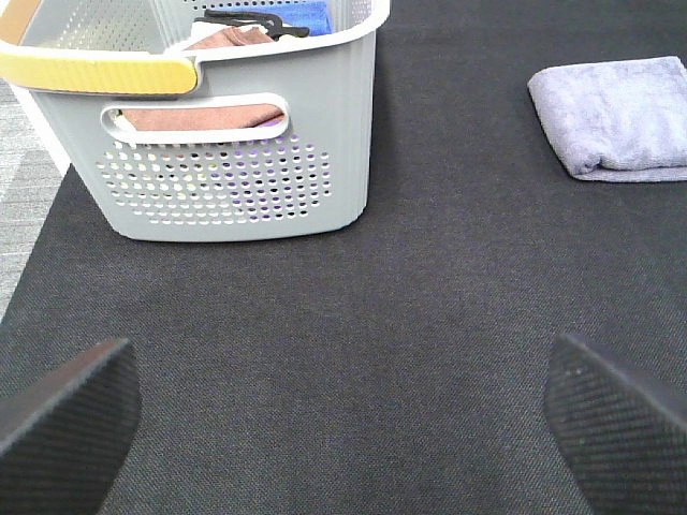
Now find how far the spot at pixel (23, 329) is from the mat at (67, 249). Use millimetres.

78 millimetres

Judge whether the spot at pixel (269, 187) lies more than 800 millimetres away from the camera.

nope

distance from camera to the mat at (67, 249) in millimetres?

452 millimetres

